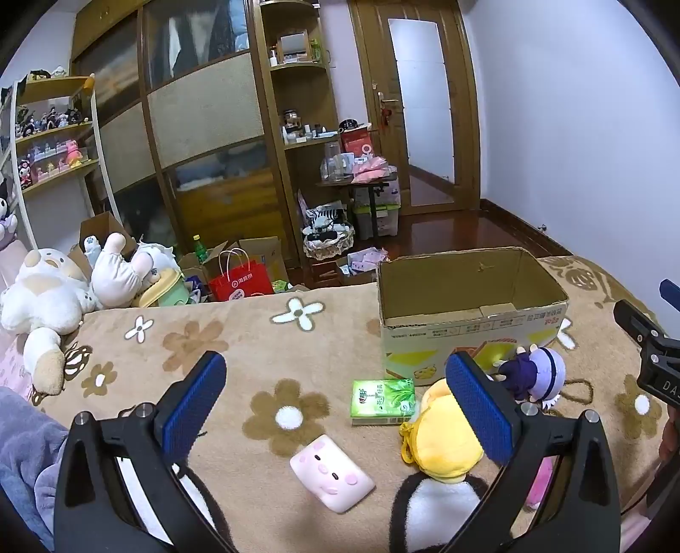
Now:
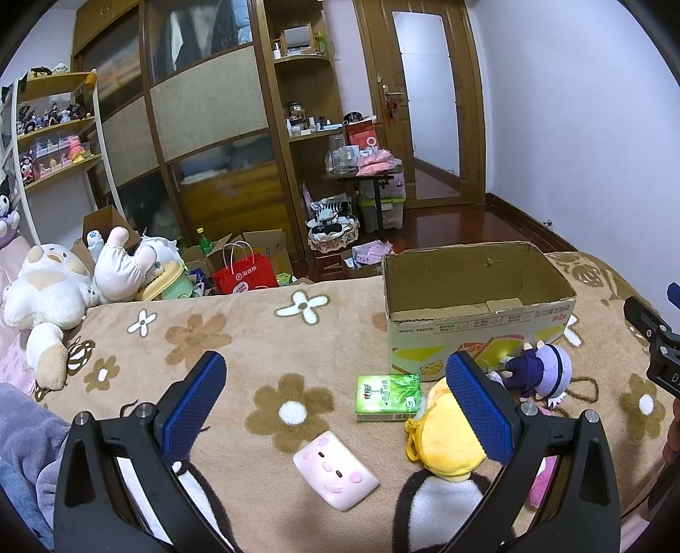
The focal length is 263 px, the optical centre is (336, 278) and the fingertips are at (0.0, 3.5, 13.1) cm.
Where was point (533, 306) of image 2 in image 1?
[525, 310]
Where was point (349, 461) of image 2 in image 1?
[345, 463]
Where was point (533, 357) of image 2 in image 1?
[526, 361]
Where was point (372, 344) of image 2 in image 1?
[366, 349]
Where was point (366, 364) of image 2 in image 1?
[360, 369]
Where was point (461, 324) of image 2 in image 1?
[453, 329]
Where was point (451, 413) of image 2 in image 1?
[444, 415]
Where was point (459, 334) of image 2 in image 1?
[452, 339]
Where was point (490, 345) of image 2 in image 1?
[483, 349]
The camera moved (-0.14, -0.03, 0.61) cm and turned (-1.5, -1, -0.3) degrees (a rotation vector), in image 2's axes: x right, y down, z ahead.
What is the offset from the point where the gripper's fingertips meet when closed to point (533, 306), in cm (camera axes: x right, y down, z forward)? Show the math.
Match in image 1: (525, 310)
Lens distortion: too large to triangulate
Estimated depth ≈ 21.8 cm
Right of the camera ≈ 20.7 cm
Down from the camera ≈ 3.0 cm
Offset = (right, down, depth) − fingertips = (20.7, 3.0, 21.8) − (0.0, 3.5, 13.1) = (20.7, -0.5, 8.7) cm
Would closing now pinch that exact spot? no
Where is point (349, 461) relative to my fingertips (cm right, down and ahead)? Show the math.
Match in image 1: (345, 463)
Lens distortion: too large to triangulate
Estimated depth ≈ 19.2 cm
Right of the camera ≈ 1.1 cm
Down from the camera ≈ 16.3 cm
Offset = (right, down, depth) − fingertips = (1.1, 16.3, 19.2) − (0.0, 3.5, 13.1) = (1.1, 12.8, 6.1) cm
Would closing now pinch that exact spot? no
